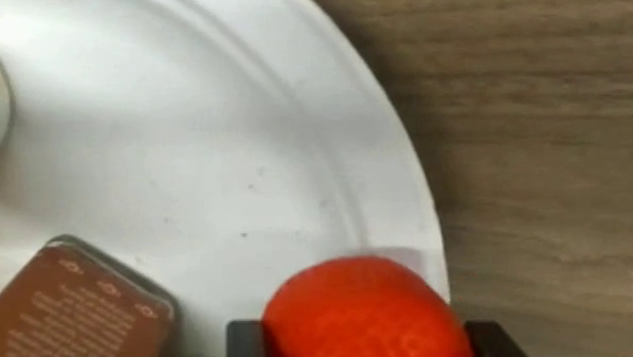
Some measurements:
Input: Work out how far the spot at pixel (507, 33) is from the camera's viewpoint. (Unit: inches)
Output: around 7.3 in
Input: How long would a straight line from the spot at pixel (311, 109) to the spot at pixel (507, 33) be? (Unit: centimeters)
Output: around 4.8 cm
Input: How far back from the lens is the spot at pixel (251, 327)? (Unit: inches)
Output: around 6.1 in
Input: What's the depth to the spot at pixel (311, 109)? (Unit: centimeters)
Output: around 17.5 cm
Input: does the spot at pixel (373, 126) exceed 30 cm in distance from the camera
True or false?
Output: false
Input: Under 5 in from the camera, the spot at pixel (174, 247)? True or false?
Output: false
